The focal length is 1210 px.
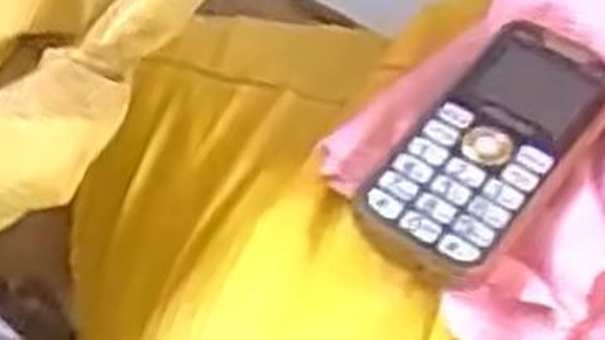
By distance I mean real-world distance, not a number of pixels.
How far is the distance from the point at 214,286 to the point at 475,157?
11.4cm

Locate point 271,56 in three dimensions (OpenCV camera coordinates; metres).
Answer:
(-0.014, -0.052, 0.556)

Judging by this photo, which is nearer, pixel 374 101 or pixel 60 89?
pixel 60 89

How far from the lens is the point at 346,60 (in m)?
0.55

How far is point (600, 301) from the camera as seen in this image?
0.47 m

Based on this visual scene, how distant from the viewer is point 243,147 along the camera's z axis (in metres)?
0.51

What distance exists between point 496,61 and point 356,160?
3.15 inches

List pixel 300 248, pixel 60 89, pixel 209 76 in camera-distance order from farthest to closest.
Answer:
pixel 209 76
pixel 300 248
pixel 60 89

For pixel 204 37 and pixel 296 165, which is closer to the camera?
pixel 296 165

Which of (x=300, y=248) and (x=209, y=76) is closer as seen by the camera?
(x=300, y=248)

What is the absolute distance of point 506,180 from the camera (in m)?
0.47

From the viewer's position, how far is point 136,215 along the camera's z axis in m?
0.52

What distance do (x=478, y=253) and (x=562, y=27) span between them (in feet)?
0.41

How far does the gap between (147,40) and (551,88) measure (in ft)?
0.57

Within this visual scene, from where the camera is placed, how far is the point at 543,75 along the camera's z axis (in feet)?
1.68

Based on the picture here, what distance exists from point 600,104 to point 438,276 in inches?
4.21

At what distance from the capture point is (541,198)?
47.7 centimetres

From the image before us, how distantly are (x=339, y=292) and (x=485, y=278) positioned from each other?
2.16 inches

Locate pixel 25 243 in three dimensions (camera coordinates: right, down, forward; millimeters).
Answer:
(-122, 33, 532)

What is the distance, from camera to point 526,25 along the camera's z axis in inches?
21.07

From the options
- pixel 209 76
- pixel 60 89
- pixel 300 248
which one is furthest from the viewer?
pixel 209 76

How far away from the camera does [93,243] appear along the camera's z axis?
1.743 feet

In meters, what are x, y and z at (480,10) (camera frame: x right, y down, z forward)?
(0.083, -0.075, 0.571)
